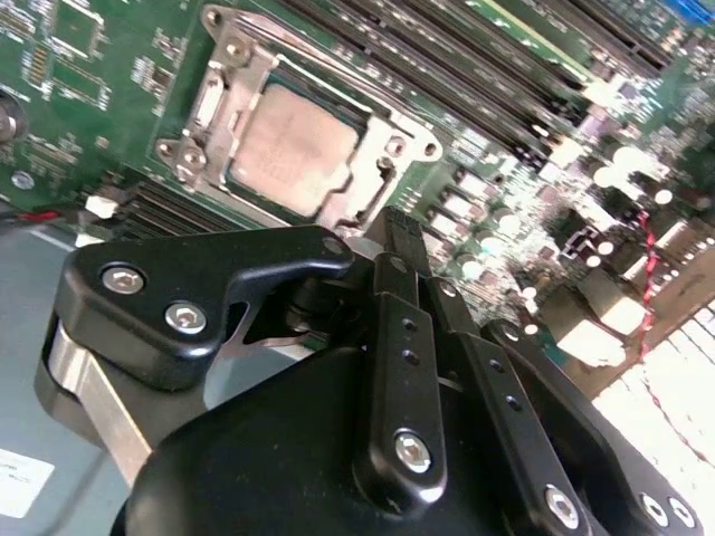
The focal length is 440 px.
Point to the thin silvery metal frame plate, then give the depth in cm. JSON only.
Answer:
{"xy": [212, 106], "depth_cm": 16.9}

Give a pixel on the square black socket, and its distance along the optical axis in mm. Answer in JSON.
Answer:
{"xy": [403, 238], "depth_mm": 144}

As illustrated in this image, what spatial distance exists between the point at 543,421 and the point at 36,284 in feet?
0.636

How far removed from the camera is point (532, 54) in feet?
0.517

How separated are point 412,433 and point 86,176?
0.189 m

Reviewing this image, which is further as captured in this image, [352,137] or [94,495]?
[352,137]

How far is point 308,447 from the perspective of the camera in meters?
0.065

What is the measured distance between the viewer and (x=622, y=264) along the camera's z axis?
0.191 m

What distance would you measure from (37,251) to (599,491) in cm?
22.2

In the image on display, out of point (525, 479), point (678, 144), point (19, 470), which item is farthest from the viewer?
point (678, 144)

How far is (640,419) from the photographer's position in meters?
0.171

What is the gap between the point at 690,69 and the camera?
16.1cm

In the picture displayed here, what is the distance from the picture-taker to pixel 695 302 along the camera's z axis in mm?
170

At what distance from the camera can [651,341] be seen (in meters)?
0.180

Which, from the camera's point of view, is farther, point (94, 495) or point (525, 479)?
point (94, 495)

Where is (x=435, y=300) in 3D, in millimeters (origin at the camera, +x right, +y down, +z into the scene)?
(21, 10, 119)

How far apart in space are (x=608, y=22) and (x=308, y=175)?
4.73 inches

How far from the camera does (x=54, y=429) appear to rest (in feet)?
0.464

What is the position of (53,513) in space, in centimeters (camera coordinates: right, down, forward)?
(-8.7, 7.1, 12.5)
